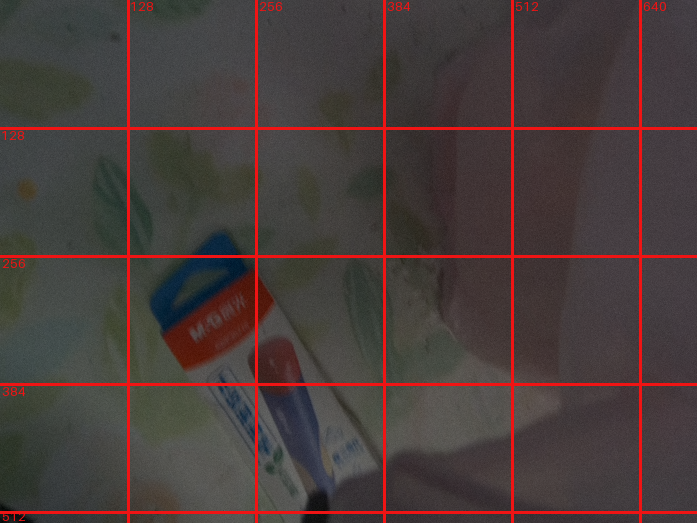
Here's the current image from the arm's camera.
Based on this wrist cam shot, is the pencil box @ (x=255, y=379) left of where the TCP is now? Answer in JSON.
{"answer": true}
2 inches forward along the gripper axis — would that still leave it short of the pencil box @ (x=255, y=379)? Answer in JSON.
{"answer": true}
